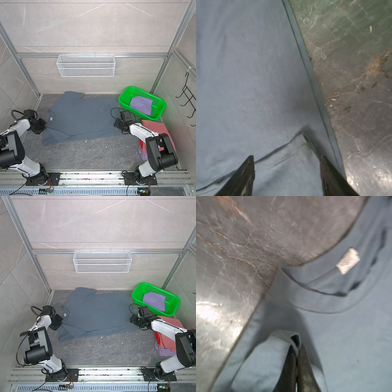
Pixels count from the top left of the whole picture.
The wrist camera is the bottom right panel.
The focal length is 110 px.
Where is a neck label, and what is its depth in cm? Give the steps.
Pixel: (348, 261)
Edges: (339, 269), (357, 251)
Size in pixels = √((357 - 339)² + (269 - 251)²) = 25 px
Real size ≈ 3.4 cm
Depth = focal length × real size / size in pixels = 110 × 3.4 / 25 = 15.0 cm
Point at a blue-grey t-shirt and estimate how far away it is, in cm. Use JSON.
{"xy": [361, 331], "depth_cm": 19.2}
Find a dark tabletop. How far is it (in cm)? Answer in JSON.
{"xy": [207, 309], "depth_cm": 10.1}
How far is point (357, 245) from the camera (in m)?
0.141
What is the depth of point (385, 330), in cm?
22.1
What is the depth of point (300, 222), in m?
0.110
